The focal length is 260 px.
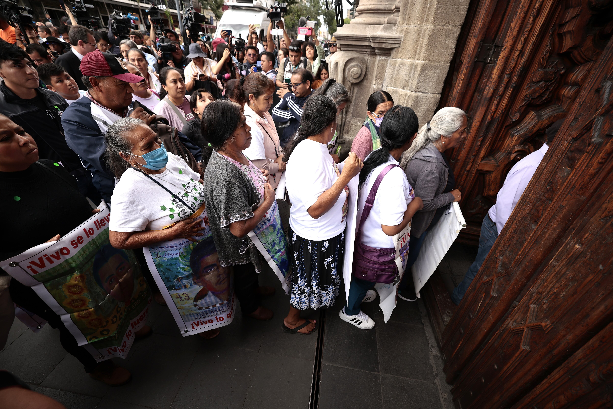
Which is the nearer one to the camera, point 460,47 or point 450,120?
point 450,120

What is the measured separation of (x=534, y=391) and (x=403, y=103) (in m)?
2.89

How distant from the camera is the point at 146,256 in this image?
1707 mm

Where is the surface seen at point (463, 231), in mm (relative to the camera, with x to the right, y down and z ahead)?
(1836, 322, 3047)

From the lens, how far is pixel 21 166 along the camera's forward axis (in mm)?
1487

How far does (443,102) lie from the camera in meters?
3.03

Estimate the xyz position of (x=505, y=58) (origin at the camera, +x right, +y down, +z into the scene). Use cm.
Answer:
(170, -125, 222)

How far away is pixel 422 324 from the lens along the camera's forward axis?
7.93ft

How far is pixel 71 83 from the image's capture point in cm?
296

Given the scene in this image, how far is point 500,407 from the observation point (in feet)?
4.37

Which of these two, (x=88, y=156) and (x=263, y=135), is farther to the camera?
(x=263, y=135)

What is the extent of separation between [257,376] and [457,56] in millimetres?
3602

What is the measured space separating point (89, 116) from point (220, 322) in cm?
194

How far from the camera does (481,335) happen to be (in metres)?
1.50

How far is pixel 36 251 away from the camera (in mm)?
1336

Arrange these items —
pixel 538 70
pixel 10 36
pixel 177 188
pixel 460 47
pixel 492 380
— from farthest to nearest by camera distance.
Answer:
pixel 10 36
pixel 460 47
pixel 538 70
pixel 177 188
pixel 492 380

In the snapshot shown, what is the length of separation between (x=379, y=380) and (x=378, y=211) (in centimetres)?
129

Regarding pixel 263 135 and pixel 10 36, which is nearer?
pixel 263 135

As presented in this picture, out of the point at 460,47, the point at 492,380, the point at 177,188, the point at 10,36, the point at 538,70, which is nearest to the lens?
the point at 492,380

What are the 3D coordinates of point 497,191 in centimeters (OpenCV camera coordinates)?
(200, -13, 273)

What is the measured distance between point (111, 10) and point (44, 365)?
133 ft

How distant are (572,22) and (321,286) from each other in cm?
265

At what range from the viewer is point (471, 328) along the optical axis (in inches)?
63.4
